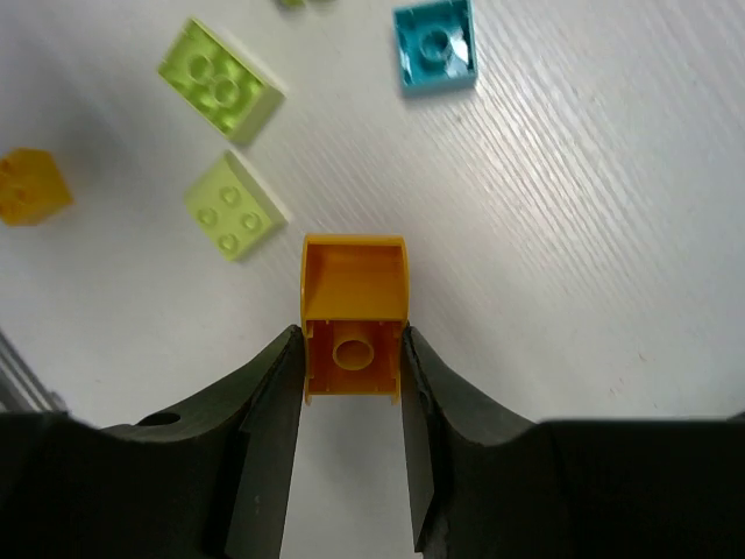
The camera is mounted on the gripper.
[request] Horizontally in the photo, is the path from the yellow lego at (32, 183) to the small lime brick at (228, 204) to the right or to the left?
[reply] Right
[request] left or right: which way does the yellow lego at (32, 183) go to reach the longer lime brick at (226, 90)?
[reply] Right
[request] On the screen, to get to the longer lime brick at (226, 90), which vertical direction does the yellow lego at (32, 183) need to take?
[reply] Up
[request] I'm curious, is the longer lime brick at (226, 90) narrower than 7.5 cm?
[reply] Yep
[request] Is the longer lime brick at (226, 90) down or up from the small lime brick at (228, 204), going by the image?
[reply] Up
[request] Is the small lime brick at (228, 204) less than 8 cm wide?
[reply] Yep
